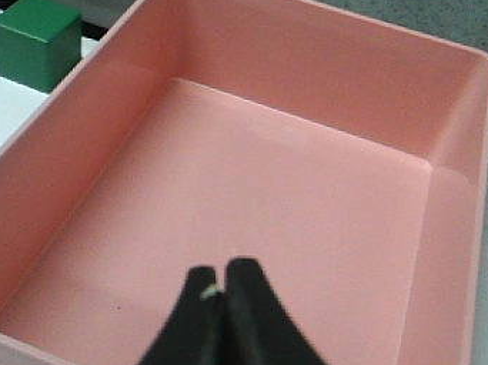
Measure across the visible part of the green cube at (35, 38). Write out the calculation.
True span ≈ 6.7 cm
Edge pixels: (20, 82), (50, 0)
Span in pixels = √((50 - 20)² + (82 - 0)²) = 87 px
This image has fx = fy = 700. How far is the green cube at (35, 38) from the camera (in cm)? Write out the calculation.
Distance = focal length · true span / span in pixels = 700 · 6.7 / 87 = 53.9 cm
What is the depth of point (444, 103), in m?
0.499
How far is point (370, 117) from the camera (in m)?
0.527
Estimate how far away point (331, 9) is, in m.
0.488
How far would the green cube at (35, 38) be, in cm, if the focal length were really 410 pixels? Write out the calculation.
Distance = focal length · true span / span in pixels = 410 · 6.7 / 87 = 31.6 cm
